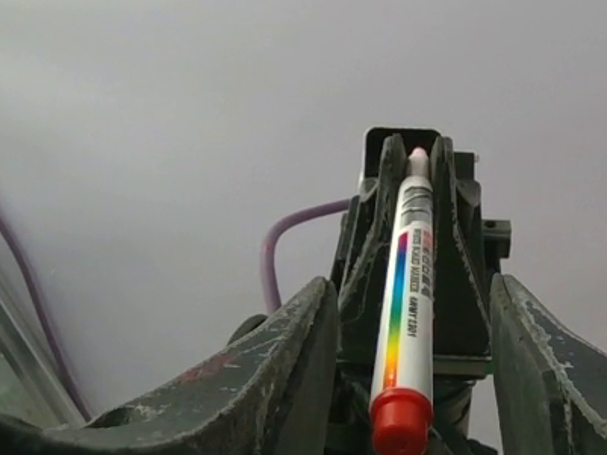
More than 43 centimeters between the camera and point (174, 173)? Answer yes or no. Yes
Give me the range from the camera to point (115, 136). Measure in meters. Approximately 0.725 meters
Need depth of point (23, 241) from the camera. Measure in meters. Approximately 0.757 meters
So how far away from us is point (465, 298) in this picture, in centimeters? Approximately 21.3 centimeters
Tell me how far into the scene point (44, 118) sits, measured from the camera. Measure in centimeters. Approximately 73.3 centimeters
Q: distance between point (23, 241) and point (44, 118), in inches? Approximately 5.2 inches
